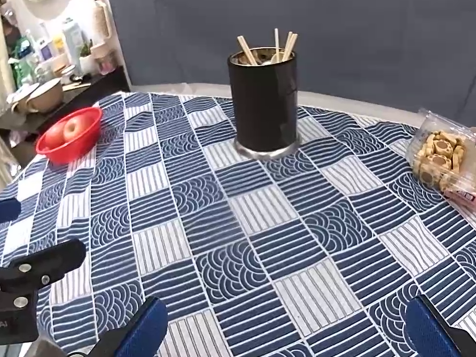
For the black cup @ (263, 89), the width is 96 mm.
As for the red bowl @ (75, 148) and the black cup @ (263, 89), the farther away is the red bowl.
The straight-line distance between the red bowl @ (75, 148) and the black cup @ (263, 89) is 408 mm.
